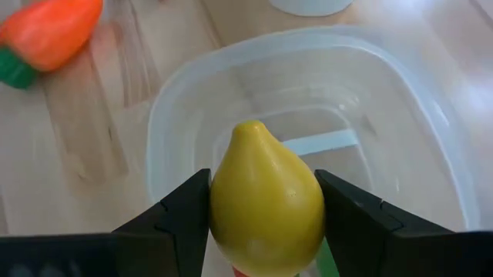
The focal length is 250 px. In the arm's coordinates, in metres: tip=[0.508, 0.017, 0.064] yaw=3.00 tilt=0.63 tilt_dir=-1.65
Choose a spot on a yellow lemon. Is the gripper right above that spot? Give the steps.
Yellow lemon: at (265, 204)
Spot straight below the gripper: (269, 180)
Gap right in the picture ≈ -0.003 m
Gap up in the picture ≈ -0.009 m
Picture right, in the arm's axes = (cos(yaw), sin(yaw)) = (cos(3.00), sin(3.00)) = (-0.990, 0.141)
Picture up, in the arm's axes = (-sin(yaw), cos(yaw)) = (-0.141, -0.990)
Move = gap right × picture right + gap up × picture up = -0.003 × (-0.990, 0.141) + (-0.009) × (-0.141, -0.990) = (0.004, 0.008) m
Goal = tip + move = (0.508, 0.017) + (0.004, 0.008) = (0.512, 0.025) m
Distance to move = √(0.004² + 0.008²) = 0.009 m
Lined up (within 0.02 m)? 0.009 < 0.02, so yes
